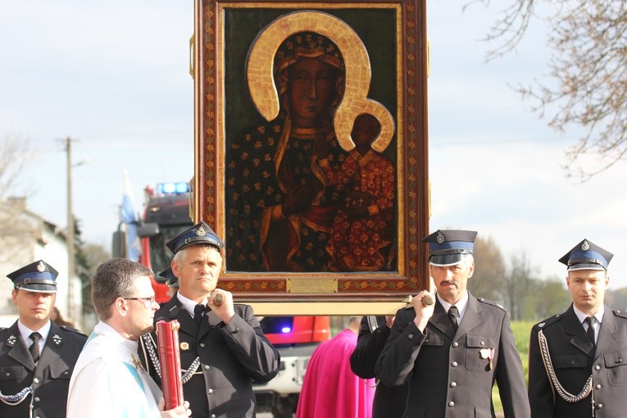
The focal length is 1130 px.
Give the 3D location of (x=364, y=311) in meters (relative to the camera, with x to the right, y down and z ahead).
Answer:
(0.32, 0.65, 7.21)

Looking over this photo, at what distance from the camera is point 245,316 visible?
642 cm

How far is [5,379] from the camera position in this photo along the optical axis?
740cm

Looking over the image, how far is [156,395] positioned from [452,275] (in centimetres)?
209

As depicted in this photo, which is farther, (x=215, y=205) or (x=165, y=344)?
(x=215, y=205)

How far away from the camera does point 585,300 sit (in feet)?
22.0

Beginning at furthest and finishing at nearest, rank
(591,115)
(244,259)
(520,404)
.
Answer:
(591,115) → (244,259) → (520,404)

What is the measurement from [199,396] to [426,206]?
2.07 meters

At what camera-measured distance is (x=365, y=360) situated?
7.03 m

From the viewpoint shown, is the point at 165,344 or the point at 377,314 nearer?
the point at 165,344

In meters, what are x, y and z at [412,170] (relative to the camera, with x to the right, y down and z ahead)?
(0.65, -0.25, 7.36)

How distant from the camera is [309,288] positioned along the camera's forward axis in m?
7.31

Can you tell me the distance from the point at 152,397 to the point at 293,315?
256cm

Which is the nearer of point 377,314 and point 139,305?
point 139,305

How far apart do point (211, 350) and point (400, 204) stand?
1.81m

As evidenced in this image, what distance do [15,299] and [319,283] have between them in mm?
2128

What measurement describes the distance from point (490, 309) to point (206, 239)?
5.49 ft

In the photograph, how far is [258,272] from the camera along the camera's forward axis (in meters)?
7.35

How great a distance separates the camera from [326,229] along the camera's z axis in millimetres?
7449

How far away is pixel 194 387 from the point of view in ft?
20.1

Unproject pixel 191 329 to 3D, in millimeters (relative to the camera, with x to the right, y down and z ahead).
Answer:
(-671, 660, 6199)

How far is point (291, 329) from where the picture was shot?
48.4 feet

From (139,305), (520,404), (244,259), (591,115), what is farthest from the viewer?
(591,115)
